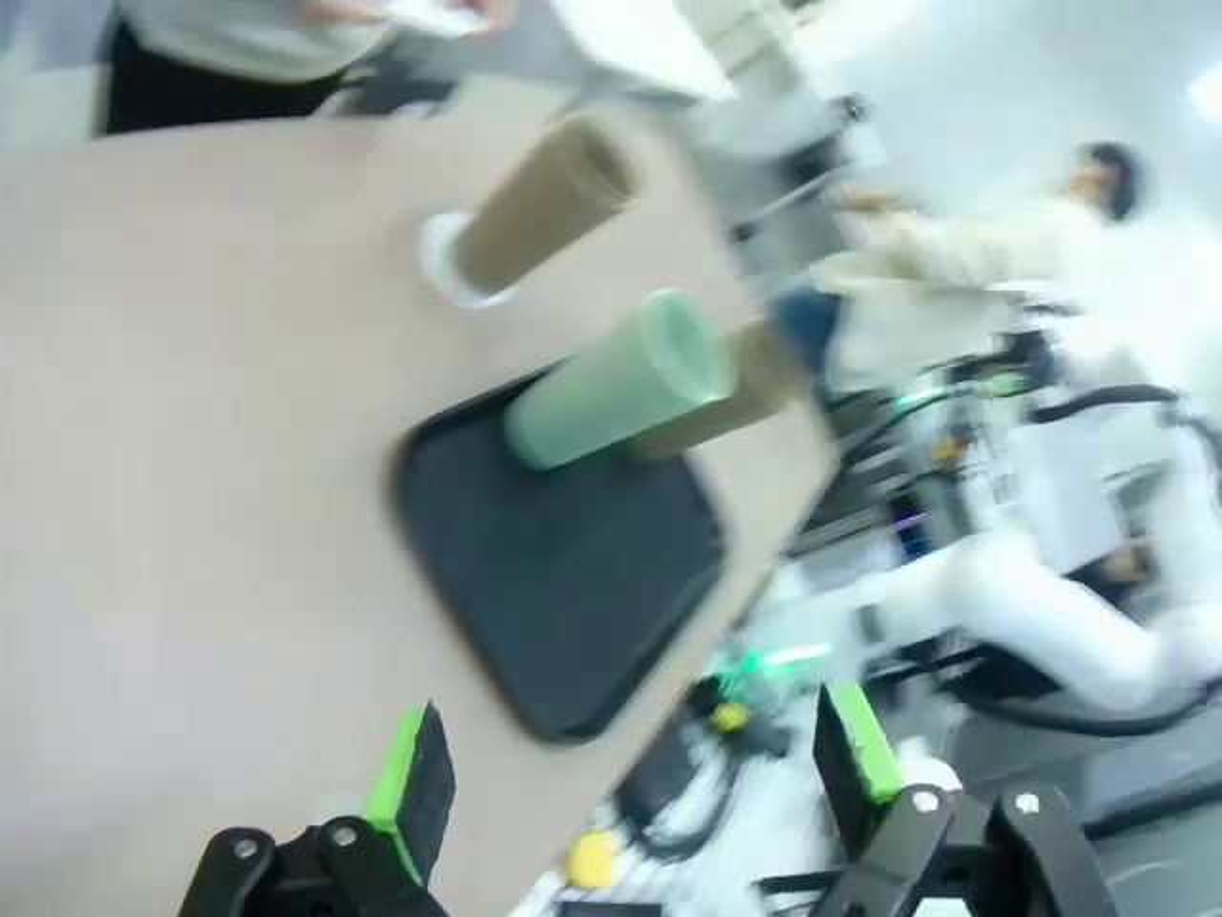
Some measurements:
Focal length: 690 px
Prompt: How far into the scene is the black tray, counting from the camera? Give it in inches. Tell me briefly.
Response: Looks like 21.4in.

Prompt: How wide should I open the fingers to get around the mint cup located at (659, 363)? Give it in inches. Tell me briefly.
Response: I'd put it at 2.8in.

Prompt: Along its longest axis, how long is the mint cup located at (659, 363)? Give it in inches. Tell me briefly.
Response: About 6.9in, I think.

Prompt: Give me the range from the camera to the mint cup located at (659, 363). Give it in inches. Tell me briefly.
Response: Somewhere near 17.5in.

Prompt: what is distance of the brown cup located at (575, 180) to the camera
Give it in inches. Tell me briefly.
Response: Around 18.2in.

